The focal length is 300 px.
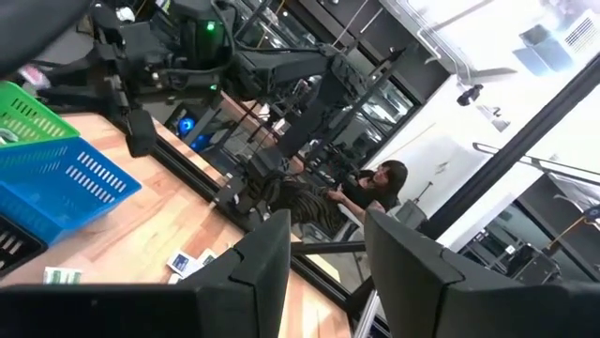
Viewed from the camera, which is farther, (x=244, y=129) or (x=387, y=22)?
(x=387, y=22)

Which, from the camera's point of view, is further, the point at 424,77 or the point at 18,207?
the point at 424,77

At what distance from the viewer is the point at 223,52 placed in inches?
15.96

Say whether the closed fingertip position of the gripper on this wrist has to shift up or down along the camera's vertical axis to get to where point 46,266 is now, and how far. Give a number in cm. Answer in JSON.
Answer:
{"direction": "down", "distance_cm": 7.9}

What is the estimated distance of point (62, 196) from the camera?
1.290 feet

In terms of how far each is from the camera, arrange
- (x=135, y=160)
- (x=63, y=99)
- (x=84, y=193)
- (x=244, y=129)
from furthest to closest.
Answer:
1. (x=244, y=129)
2. (x=135, y=160)
3. (x=84, y=193)
4. (x=63, y=99)

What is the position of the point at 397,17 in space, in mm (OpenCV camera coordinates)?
(1175, -1891, 3693)

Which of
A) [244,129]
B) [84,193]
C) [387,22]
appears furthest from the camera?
[387,22]

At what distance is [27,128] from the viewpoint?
421mm

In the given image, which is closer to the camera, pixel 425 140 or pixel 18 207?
pixel 18 207

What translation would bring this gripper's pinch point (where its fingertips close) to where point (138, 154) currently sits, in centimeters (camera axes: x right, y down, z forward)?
(-20.8, -4.0, 25.6)

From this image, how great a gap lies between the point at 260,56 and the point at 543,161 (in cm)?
345.1

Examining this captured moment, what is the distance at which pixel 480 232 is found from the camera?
3.716m

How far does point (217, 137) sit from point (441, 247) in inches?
110.32

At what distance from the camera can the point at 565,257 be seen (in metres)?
3.557

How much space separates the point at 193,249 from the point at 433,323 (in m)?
0.503

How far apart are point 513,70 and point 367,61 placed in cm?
164.5

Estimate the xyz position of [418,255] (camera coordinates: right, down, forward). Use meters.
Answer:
(0.027, 0.019, 0.070)

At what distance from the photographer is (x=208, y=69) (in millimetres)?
403

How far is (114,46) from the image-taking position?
36.0cm

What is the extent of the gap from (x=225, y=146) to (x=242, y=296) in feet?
9.661

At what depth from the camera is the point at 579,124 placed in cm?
264.6

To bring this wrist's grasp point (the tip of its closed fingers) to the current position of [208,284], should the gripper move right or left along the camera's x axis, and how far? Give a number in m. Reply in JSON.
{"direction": "left", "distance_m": 0.028}

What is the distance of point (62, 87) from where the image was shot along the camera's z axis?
1.127 feet

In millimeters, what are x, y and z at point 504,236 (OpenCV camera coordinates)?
(2522, 795, 3743)

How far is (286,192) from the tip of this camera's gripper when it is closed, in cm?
55.5

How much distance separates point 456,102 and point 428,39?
0.839 metres
